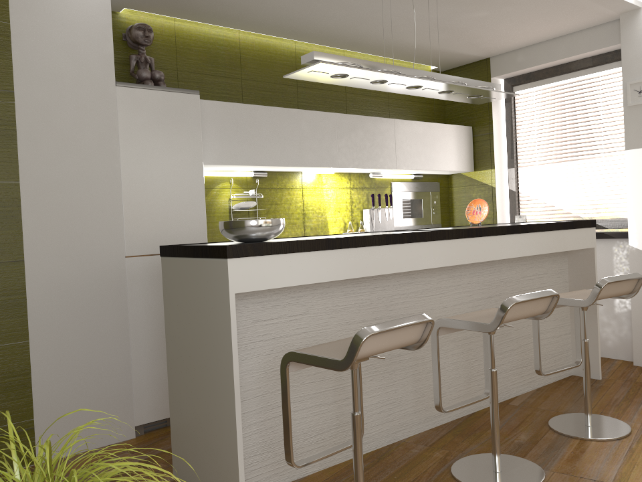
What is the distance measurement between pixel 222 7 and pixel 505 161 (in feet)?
10.1

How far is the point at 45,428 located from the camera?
10.5 ft

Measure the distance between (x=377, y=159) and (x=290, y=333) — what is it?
246cm

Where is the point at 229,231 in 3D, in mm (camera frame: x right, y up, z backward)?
(-419, 41, -2707)

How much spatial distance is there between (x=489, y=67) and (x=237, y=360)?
166 inches

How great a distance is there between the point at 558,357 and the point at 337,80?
2.54 m

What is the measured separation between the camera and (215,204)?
14.3 feet

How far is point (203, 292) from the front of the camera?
8.34 feet

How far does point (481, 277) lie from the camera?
12.1 feet

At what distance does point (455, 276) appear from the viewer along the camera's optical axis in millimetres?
3544

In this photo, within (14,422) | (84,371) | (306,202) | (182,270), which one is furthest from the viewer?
(306,202)

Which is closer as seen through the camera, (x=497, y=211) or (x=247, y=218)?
(x=247, y=218)

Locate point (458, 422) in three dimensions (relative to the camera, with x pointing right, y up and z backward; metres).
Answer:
(0.80, -1.06, -3.47)

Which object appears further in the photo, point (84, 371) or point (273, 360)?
point (84, 371)

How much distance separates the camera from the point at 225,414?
8.05ft

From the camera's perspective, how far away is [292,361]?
7.13 feet

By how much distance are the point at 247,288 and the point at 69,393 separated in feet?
5.00

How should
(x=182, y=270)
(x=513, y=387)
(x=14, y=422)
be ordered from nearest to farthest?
(x=182, y=270)
(x=14, y=422)
(x=513, y=387)

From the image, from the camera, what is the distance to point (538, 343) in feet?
10.8

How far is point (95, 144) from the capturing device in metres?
3.37

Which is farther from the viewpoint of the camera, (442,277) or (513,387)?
(513,387)

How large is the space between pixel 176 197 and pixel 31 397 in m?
1.36

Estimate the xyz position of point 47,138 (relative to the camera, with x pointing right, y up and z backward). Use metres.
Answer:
(-1.48, 0.56, -3.21)
